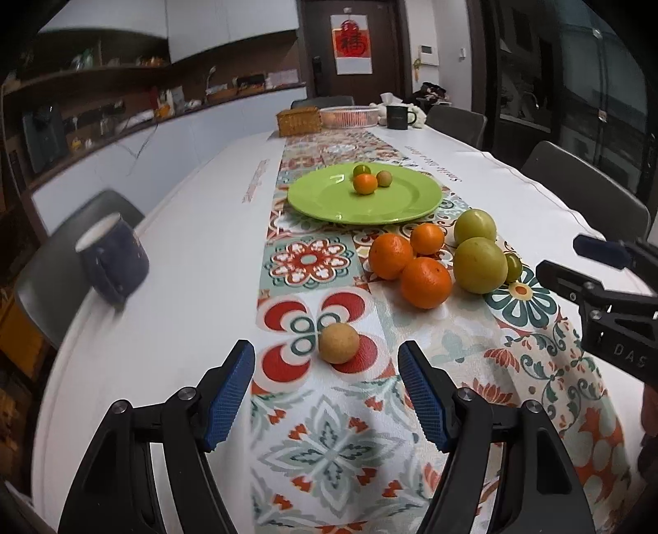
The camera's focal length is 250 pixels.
(1) In the picture, would the green plate located at (325,195) be moved right or left to get to the dark blue mug located at (113,256)?
A) left B) right
Solution: A
(2) Should the small tan fruit located at (339,340) go down or up in the frame in order to reach the black mug located at (396,113)?
A) up B) down
Solution: A
(3) In this wrist-camera shot, is the wicker box located at (298,121) to the right or the left of the dark blue mug located at (113,256)?
A) right B) left
Solution: A
(4) Would a person carrying the black mug located at (396,113) over to the dark blue mug located at (113,256) have to move it toward the right or the left side of the photo?
A) left B) right
Solution: A
(5) Toward the green plate located at (325,195), does the black mug located at (396,113) need to move up or down in the image?
A) up B) down
Solution: B
(6) The green plate located at (325,195) is the goal; which way does the dark blue mug located at (113,256) move relative to the camera: farther or closer?
A) farther B) closer
Solution: A
(7) Locate the small tan fruit located at (339,340) first; is the dark blue mug located at (113,256) on its left or right side in the image?
A) left B) right
Solution: A
(8) In terms of width, is the small tan fruit located at (339,340) smaller than 6 centimeters?
A) No B) Yes
Solution: B
